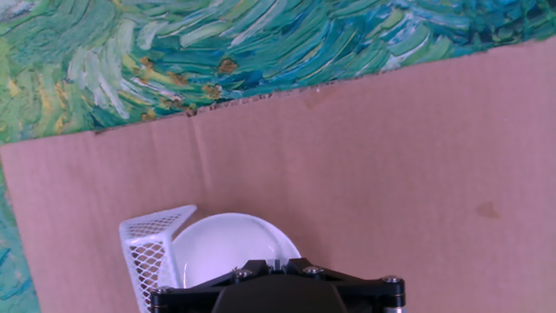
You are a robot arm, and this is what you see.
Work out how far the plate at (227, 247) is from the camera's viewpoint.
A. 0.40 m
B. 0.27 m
B. 0.27 m

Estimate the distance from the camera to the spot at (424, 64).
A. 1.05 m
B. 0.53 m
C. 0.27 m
C. 0.27 m

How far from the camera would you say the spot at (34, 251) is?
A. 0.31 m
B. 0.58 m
A. 0.31 m

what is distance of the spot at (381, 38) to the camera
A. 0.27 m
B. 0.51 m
A. 0.27 m

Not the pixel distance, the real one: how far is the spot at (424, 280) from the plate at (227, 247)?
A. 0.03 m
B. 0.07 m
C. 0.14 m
C. 0.14 m

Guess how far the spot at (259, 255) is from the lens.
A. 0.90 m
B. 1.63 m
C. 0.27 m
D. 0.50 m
C. 0.27 m

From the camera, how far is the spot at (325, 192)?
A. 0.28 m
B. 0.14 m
A. 0.28 m

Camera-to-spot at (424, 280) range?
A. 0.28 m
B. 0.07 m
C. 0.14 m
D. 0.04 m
A. 0.28 m

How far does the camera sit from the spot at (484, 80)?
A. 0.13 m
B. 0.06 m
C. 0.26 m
C. 0.26 m

